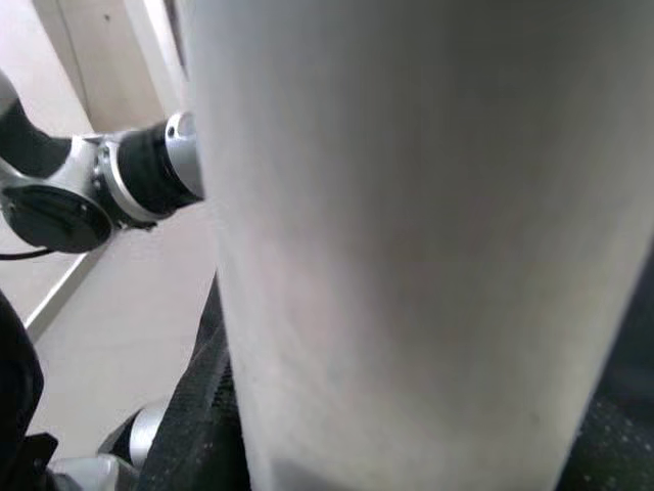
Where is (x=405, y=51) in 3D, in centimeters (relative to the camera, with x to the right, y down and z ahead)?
(0.8, -1.9, 4.2)

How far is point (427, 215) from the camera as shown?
0.05 m

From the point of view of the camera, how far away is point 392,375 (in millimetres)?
55

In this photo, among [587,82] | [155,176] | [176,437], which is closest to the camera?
[587,82]

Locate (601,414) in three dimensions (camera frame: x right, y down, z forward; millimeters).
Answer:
(44, 28, 66)

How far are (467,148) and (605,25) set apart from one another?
17mm

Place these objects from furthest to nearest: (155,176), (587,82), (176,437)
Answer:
(155,176) → (176,437) → (587,82)

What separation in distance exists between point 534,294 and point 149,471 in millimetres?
60

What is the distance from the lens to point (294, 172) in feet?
0.16

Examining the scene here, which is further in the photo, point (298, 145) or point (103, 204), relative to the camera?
point (103, 204)

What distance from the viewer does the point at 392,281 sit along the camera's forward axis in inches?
1.96

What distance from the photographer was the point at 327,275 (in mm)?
52

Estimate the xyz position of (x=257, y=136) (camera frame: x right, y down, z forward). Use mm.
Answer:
(-8, -12, 49)

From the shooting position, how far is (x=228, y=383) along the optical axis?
71 millimetres

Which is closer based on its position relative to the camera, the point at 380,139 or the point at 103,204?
the point at 380,139

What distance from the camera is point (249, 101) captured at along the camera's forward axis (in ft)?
0.16

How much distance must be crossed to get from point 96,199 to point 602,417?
1.003ft

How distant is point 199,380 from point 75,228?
26.8 centimetres

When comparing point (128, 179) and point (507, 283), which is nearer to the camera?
point (507, 283)

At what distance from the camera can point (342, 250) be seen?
50 millimetres

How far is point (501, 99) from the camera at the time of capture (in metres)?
0.04

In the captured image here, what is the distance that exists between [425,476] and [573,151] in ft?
0.16

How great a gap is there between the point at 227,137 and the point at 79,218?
0.923 feet
